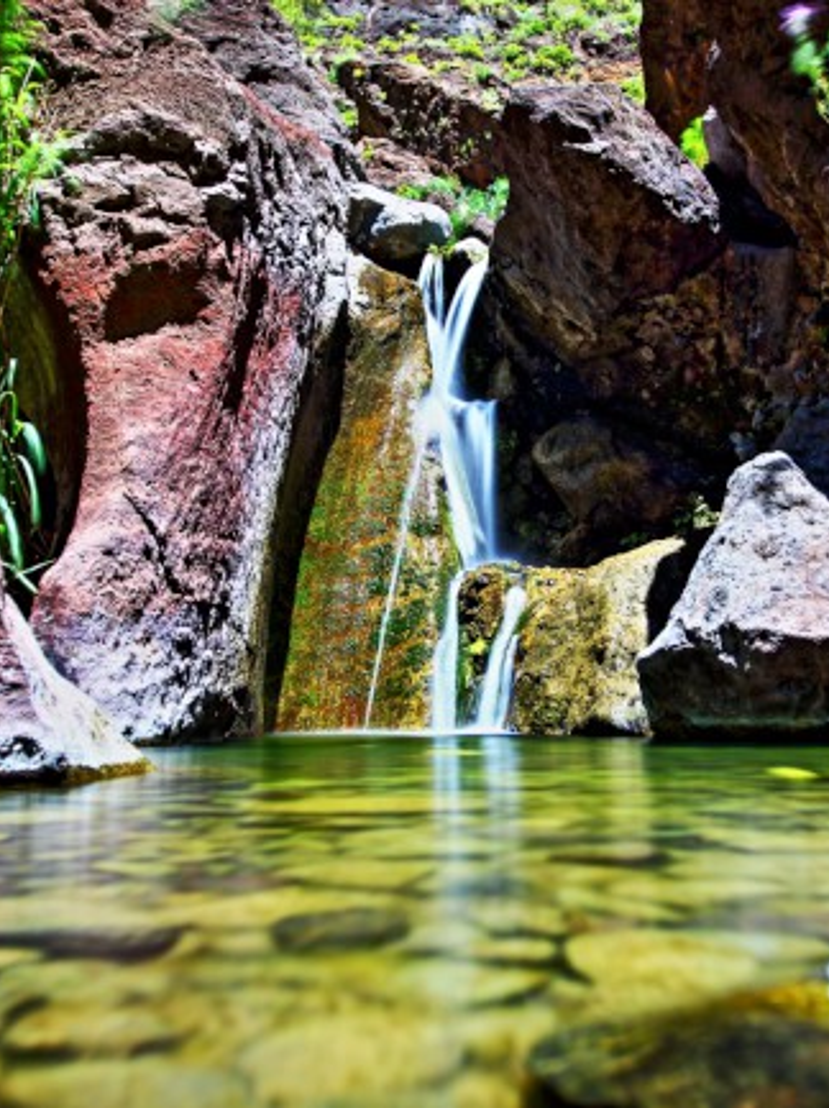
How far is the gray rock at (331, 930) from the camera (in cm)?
157.5
